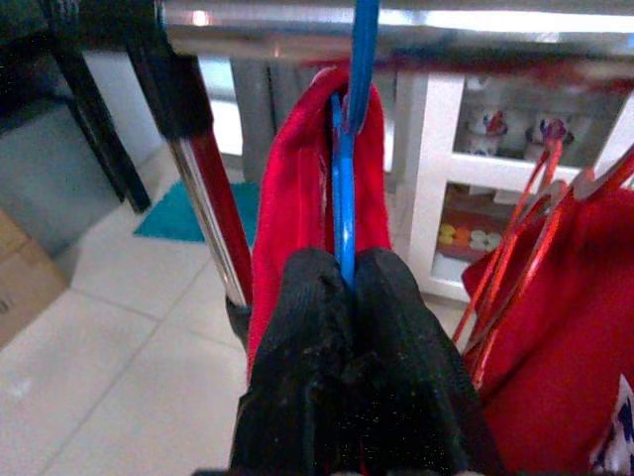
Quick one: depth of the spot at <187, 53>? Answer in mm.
157 mm.

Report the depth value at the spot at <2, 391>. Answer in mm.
1005 mm.

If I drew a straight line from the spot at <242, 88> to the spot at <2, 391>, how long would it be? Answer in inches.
39.0 in.

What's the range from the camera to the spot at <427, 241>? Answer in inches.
35.9 in.

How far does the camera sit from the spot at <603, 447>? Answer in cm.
25.0 cm.

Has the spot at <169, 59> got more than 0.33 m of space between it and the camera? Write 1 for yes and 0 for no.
0

